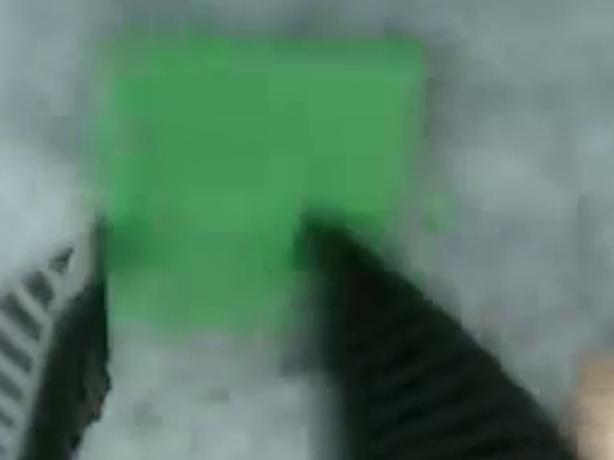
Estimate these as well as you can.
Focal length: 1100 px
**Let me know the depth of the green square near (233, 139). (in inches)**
4.7 in

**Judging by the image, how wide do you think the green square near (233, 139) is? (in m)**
0.035 m

